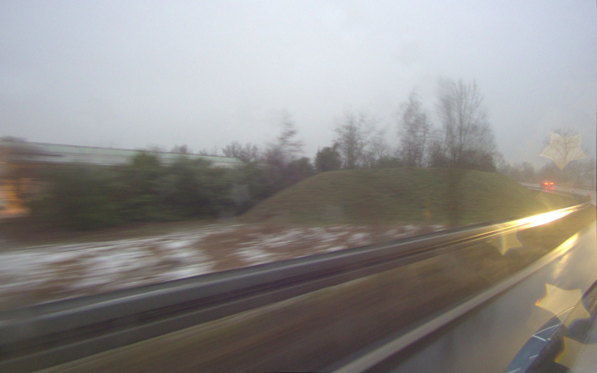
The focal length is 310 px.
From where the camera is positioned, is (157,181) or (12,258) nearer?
(12,258)

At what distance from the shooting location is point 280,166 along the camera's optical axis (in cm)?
3128

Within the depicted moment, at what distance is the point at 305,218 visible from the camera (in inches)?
824

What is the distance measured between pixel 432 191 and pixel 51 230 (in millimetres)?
25387

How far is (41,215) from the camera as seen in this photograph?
18341 millimetres

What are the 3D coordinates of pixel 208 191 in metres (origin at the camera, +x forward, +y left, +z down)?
(24.57, 6.84, 0.63)

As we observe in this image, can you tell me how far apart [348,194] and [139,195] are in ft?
48.2

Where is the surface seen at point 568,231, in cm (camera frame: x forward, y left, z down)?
(1077, -958, 163)

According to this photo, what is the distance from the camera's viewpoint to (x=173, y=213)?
836 inches

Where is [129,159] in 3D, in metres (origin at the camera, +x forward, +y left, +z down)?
(23.88, 12.77, -1.76)

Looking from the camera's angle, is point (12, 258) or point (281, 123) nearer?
point (12, 258)

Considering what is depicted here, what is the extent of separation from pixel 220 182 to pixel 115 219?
7741mm

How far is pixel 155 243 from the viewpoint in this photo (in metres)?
13.6

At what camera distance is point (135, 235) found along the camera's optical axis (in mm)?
16208

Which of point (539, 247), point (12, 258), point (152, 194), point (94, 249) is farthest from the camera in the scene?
point (152, 194)

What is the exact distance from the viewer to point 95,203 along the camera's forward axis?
18.7 m

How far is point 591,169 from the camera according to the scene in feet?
238

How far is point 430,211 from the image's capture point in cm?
2151

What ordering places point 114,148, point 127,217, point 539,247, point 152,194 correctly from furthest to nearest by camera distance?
point 114,148, point 152,194, point 127,217, point 539,247

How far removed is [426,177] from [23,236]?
2705cm

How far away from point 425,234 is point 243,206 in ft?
50.6

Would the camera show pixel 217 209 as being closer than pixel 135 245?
No

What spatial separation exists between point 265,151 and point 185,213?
39.7 ft
